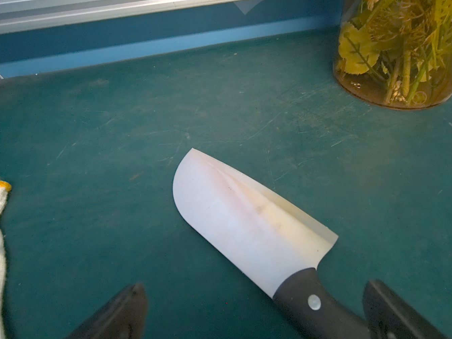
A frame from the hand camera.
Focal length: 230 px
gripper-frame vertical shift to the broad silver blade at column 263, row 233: Down by 1 inch.
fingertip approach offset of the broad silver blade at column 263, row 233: 2 inches.
